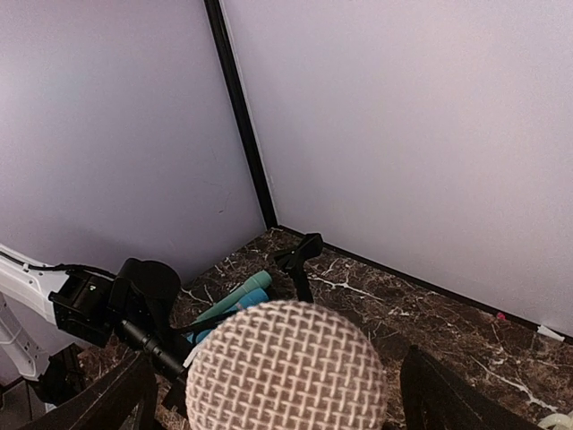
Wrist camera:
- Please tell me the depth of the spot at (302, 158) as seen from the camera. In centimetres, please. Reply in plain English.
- The range from the camera to the spot at (302, 158) is 77.5 centimetres.
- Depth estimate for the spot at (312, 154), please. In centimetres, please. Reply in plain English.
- Seen from the camera, the spot at (312, 154) lies at a depth of 74.0 centimetres.
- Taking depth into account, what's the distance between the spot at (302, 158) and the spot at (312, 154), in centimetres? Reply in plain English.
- distance from the spot at (302, 158) to the spot at (312, 154) is roughly 4.2 centimetres
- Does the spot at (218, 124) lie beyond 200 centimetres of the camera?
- no
